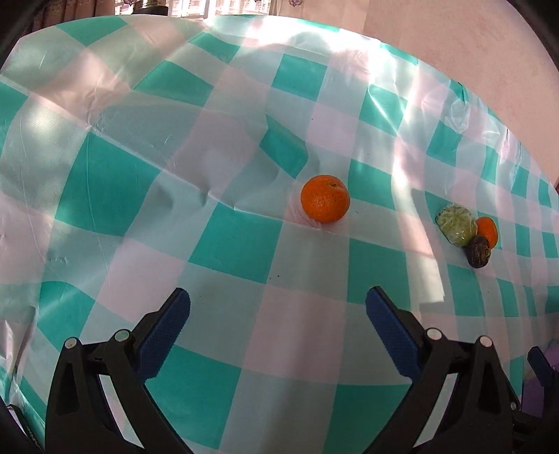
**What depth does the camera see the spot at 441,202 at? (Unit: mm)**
229 millimetres.

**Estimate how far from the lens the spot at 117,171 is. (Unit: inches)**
3.9 inches or so.

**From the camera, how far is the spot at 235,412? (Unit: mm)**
83 millimetres.

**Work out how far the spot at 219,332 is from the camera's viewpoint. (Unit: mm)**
Roughly 113 millimetres.

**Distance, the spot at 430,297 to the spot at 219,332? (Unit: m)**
Around 0.164 metres.

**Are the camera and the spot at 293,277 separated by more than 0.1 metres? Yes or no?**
yes

